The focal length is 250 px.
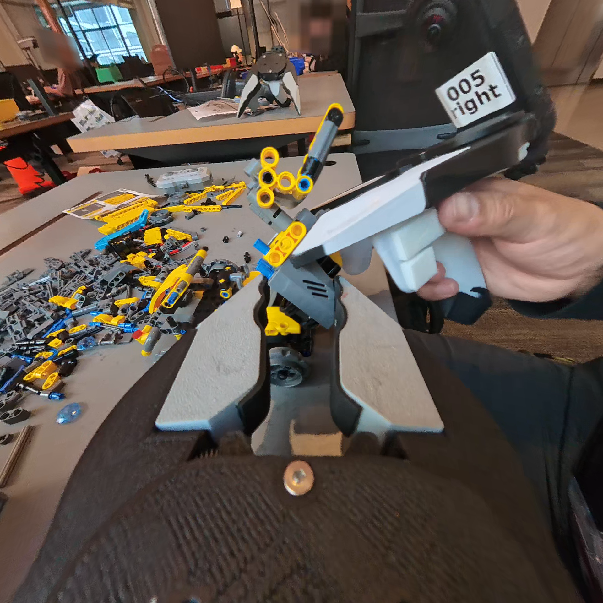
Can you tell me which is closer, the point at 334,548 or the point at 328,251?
the point at 334,548

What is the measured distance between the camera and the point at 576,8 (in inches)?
146.54

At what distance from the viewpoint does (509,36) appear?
0.13m

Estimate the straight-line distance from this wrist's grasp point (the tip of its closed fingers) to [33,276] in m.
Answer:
0.42

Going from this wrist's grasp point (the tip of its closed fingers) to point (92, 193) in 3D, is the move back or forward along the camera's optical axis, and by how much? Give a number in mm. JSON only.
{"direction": "forward", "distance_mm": 427}

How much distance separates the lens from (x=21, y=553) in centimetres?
13.9

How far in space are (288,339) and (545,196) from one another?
0.584 feet

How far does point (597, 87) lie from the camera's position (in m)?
3.86

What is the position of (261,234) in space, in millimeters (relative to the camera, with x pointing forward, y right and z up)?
(371, -58, 98)

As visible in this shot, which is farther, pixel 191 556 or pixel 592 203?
pixel 592 203

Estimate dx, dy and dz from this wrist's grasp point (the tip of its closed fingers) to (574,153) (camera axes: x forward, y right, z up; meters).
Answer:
(2.121, 2.457, 1.319)

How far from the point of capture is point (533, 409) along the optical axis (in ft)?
0.83

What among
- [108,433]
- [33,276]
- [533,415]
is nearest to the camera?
[108,433]

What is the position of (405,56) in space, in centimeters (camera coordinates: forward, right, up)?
(82.2, 33.8, 79.7)

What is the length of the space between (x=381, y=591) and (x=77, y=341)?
12.31 inches

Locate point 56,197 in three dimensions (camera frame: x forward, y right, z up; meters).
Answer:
(0.585, -0.566, 0.242)

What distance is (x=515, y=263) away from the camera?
0.16 meters

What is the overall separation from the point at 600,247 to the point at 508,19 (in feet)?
0.42

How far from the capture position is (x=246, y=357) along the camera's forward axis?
81 mm

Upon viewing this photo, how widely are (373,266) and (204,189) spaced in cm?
39.5

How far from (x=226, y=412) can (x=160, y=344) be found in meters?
0.21

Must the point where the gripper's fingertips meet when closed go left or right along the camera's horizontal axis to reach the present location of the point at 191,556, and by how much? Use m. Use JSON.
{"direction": "left", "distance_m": 0.017}

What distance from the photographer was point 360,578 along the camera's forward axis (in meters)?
0.04

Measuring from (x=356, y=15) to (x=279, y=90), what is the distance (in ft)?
1.31

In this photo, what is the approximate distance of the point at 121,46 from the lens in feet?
15.82

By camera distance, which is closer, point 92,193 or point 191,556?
point 191,556

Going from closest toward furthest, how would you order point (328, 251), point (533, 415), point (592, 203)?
point (328, 251), point (592, 203), point (533, 415)
